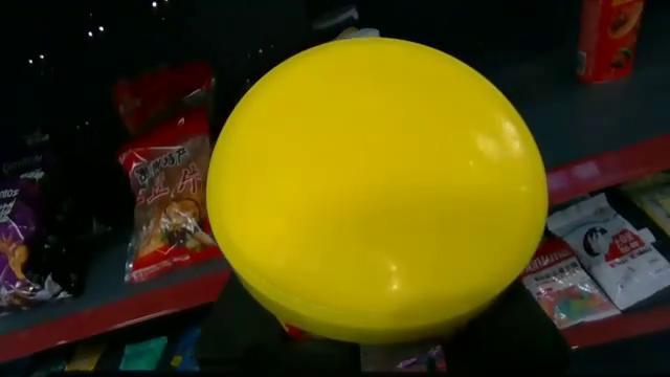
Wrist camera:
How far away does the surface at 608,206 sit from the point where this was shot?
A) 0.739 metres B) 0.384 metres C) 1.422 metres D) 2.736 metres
A
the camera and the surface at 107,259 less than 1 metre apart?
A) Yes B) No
A
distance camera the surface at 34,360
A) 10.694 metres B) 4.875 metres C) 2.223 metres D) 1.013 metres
D
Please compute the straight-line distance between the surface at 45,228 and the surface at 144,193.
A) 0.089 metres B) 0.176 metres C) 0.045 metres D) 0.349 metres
B
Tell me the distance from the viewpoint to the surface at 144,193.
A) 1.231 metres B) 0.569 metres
B
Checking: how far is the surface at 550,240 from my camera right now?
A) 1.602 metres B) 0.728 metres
B
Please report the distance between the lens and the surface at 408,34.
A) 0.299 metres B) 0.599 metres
B
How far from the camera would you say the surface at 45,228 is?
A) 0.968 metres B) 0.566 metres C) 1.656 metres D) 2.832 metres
B
